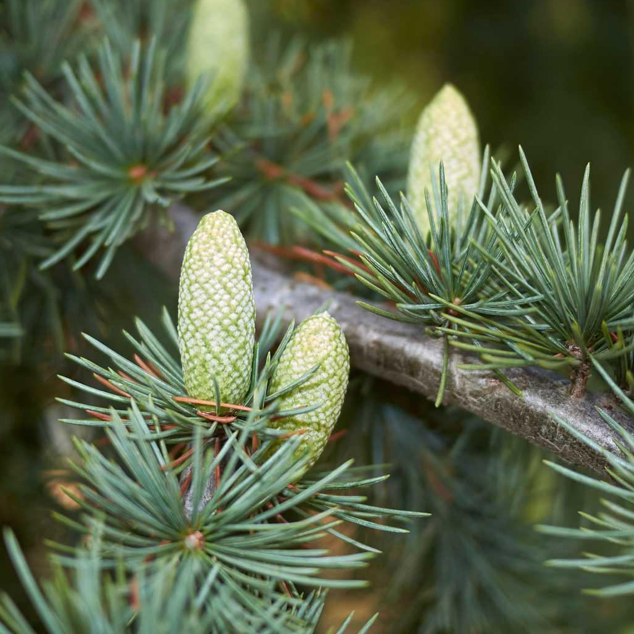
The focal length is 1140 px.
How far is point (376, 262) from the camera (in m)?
0.277
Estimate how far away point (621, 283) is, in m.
0.259
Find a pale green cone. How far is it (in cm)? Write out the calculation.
Location: (216, 310)
Opposite edges: (216, 212), (221, 400)
Apparent size = sqrt((221 - 216)**2 + (400 - 212)**2) = 188 px
Actual size ~ 4.3 cm
Distance from the camera = focal length * actual size / apparent size = 1140 * 4.3 / 188 = 26.1 cm
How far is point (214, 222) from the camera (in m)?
0.262
